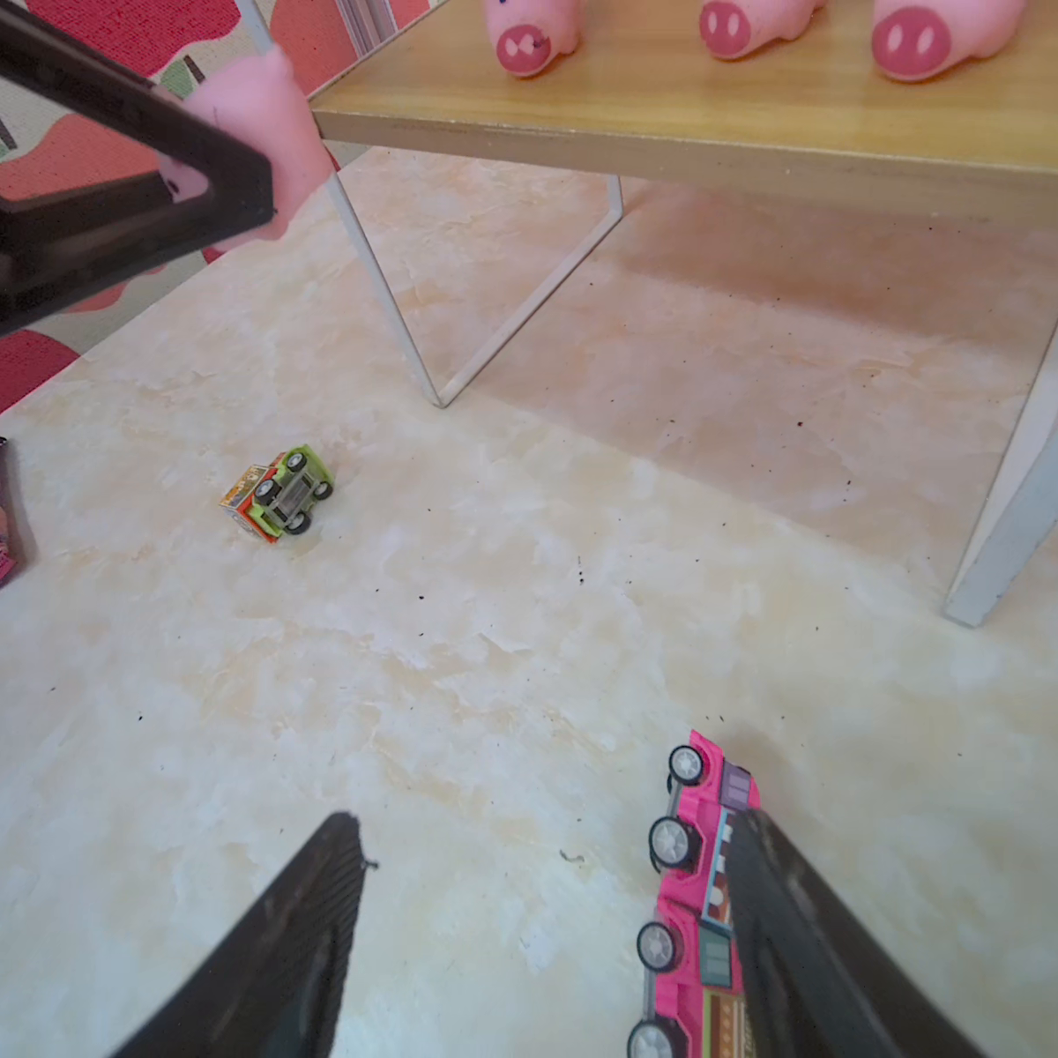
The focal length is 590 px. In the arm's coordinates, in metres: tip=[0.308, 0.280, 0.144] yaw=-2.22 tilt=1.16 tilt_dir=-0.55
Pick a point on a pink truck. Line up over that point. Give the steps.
Pink truck: at (692, 881)
Going straight down, the gripper lands at: (634, 943)
Offset right in the image ≈ 0.021 m
Offset up in the image ≈ 0.012 m
Image right, in the arm's axes = (cos(yaw), sin(yaw)) = (cos(-2.22), sin(-2.22)) = (-0.605, -0.797)
Image up, in the arm's axes = (-sin(yaw), cos(yaw)) = (0.797, -0.605)
Move = offset right × image right + offset up × image up = 0.021 × (-0.605, -0.797) + 0.012 × (0.797, -0.605) = (-0.003, -0.024) m
Target = tip + move = (0.308, 0.280) + (-0.003, -0.024) = (0.305, 0.256) m
Distance to move = √((-0.003)² + (-0.024)²) = 0.024 m
Lined up already (within 0.02 m)? 0.024 ≥ 0.02, so no
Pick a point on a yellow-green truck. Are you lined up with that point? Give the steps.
Yellow-green truck: at (282, 493)
Going straight down, the gripper lands at: (634, 943)
Offset right in the image ≈ -0.173 m
Offset up in the image ≈ 0.193 m
Image right, in the arm's axes = (cos(yaw), sin(yaw)) = (cos(-2.22), sin(-2.22)) = (-0.605, -0.797)
Image up, in the arm's axes = (-sin(yaw), cos(yaw)) = (0.797, -0.605)
Move = offset right × image right + offset up × image up = -0.173 × (-0.605, -0.797) + 0.193 × (0.797, -0.605) = (0.258, 0.021) m
Target = tip + move = (0.308, 0.280) + (0.258, 0.021) = (0.566, 0.301) m
Distance to move = √(0.258² + 0.021²) = 0.259 m
Lined up (within 0.02 m)? 0.259 ≥ 0.02, so no
